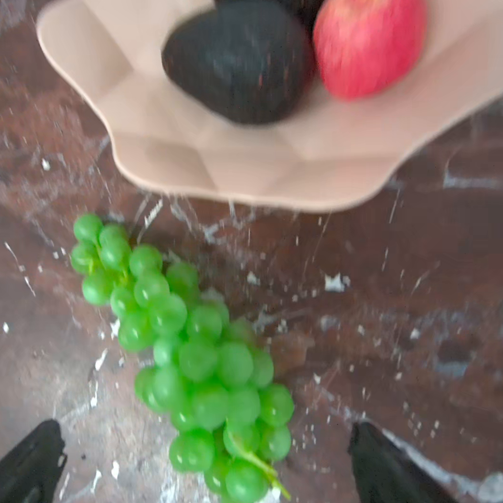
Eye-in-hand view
Input: How wide does the hand have to open to take the dark avocado located at [236, 55]? Give it in cm.
Output: approx. 7.6 cm
Input: Let me check the distance from the peach bowl located at [313, 163] to the dark avocado located at [236, 55]. Give it in cm.
Output: approx. 6.8 cm
